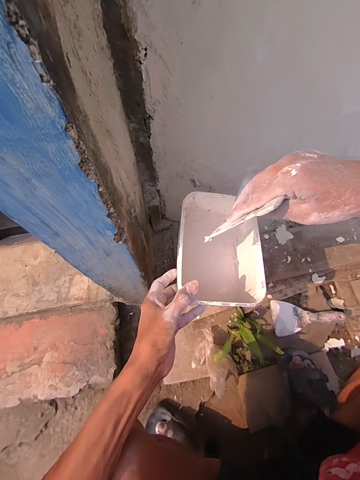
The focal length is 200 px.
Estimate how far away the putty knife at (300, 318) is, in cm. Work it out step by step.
Edges: (273, 326), (345, 314)
True span parallel to the image plane ≈ 20.9 cm
Apparent span = sqrt((345 - 273)^2 + (326 - 314)^2) = 73 px
Distance from the camera = focal length * true span / apparent span = 200 * 20.9 / 73 = 57.3 cm
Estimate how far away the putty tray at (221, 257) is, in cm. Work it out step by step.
Edges: (221, 193), (221, 306)
True span parallel to the image plane ≈ 20.5 cm
Apparent span = 306 - 193 = 113 px
Distance from the camera = focal length * true span / apparent span = 200 * 20.5 / 113 = 36.3 cm
